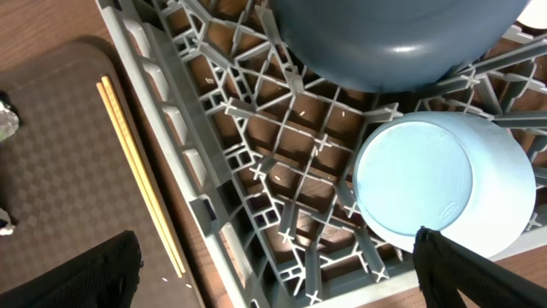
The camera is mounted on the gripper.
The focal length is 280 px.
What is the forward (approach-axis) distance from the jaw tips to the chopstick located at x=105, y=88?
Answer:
About 24.0 centimeters.
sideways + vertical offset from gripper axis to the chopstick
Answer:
18.9 centimeters to the left, 0.8 centimeters up.
